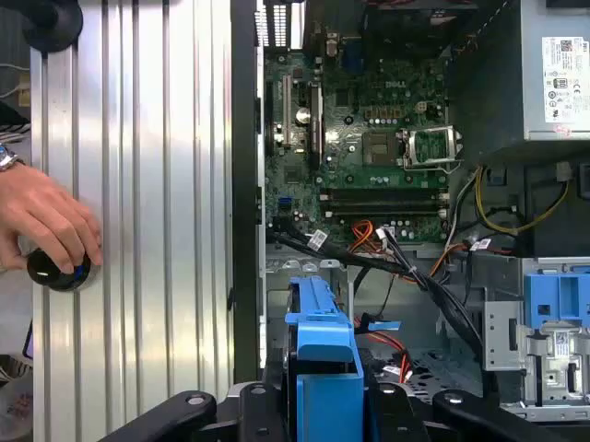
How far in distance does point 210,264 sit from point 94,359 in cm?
19.5

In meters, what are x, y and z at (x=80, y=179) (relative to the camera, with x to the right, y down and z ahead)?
(-0.277, -0.060, 0.474)

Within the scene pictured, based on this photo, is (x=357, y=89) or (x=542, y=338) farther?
(x=357, y=89)

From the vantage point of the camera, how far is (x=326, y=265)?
0.34 meters

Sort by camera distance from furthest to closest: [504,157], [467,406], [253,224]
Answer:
[504,157]
[253,224]
[467,406]

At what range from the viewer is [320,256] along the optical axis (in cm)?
39.0

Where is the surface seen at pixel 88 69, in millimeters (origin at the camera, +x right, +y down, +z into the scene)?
(-268, -205, 476)

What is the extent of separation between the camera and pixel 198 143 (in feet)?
1.56

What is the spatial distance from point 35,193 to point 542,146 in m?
0.55

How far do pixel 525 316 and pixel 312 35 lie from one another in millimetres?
370

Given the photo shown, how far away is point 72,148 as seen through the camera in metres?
0.47

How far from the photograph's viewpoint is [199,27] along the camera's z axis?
0.48m

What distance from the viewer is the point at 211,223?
0.48m

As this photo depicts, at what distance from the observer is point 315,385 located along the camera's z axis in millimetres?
108

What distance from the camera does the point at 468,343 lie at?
35.1cm

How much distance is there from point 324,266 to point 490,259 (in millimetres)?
168

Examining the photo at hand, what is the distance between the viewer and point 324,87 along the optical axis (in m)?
0.47

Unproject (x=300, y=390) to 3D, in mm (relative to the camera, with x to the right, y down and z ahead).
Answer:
(2, 49, 108)

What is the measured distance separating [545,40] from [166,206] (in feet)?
1.46

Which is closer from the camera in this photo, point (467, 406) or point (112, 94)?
point (467, 406)

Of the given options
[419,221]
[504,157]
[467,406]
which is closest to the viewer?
[467,406]

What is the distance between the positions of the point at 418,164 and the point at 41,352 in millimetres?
540

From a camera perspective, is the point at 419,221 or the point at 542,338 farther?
the point at 419,221
